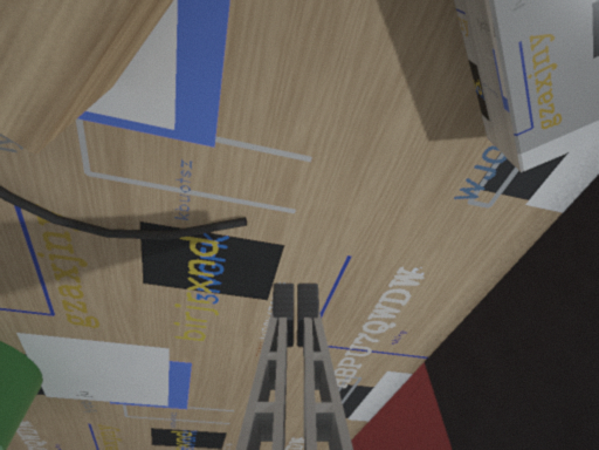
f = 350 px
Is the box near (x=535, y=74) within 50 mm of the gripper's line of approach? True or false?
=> false
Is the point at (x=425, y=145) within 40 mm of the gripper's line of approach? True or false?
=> false
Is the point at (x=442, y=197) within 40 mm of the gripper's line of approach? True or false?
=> false
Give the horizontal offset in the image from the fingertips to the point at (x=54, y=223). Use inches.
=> 4.5 in left
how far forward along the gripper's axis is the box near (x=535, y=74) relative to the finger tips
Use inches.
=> about 1.0 in
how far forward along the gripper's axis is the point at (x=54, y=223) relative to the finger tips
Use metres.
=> about 0.042 m
